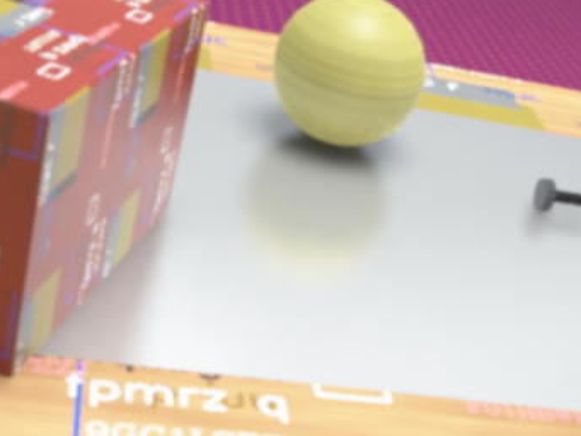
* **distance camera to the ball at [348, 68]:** 50.0 centimeters.
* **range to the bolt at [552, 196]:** 52.0 centimeters.
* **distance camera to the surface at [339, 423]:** 36.1 centimeters.
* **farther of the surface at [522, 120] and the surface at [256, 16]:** The surface at [256, 16].
